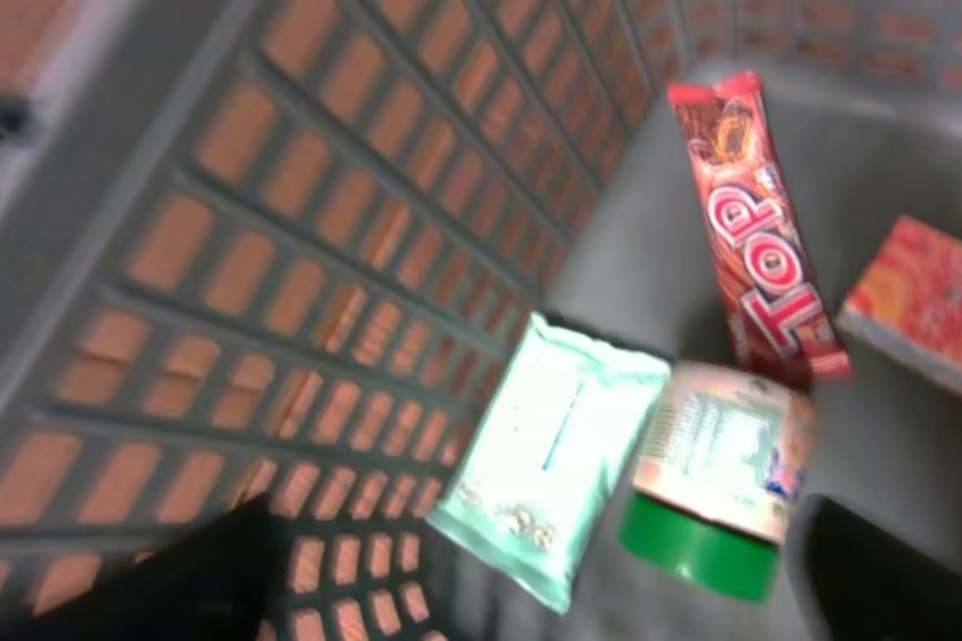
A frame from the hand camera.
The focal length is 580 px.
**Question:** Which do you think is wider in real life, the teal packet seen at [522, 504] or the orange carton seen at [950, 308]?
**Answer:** the teal packet

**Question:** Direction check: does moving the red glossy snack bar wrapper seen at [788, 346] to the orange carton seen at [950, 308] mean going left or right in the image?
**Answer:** right

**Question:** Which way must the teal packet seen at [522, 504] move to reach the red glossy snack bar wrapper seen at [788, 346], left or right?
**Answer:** right

